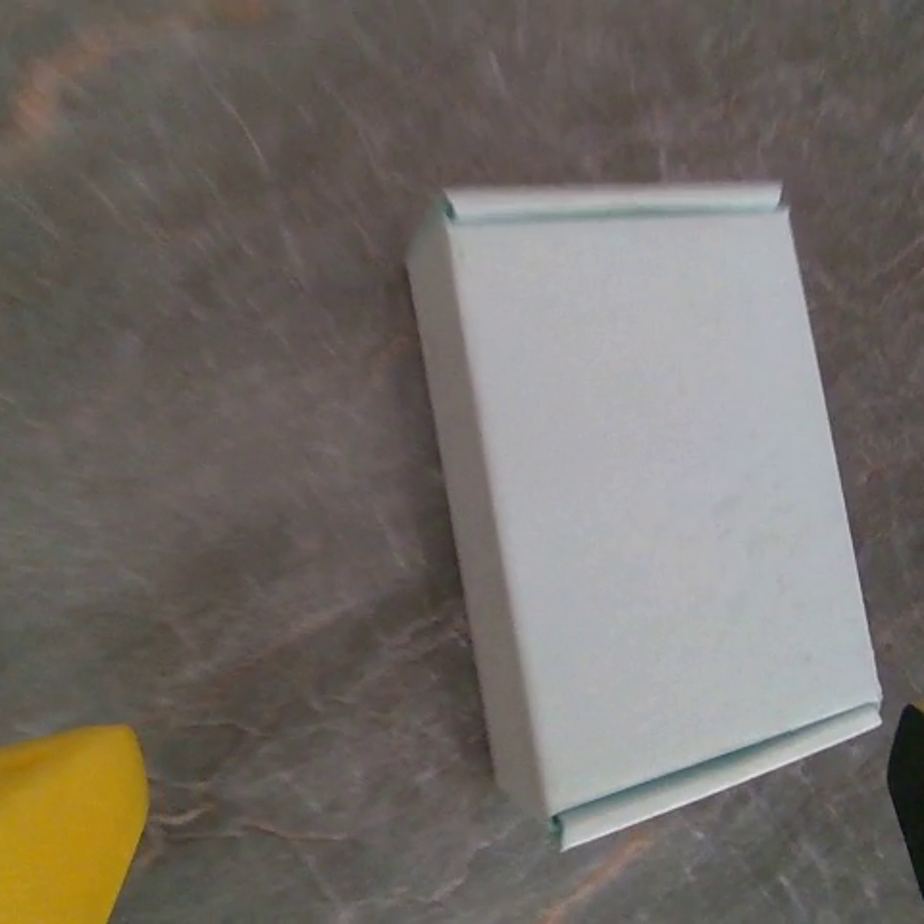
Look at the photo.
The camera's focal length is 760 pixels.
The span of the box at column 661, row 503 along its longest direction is 15.5 centimeters.
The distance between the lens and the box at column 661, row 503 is 18.9 centimeters.
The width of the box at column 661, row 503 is 10.8 centimeters.
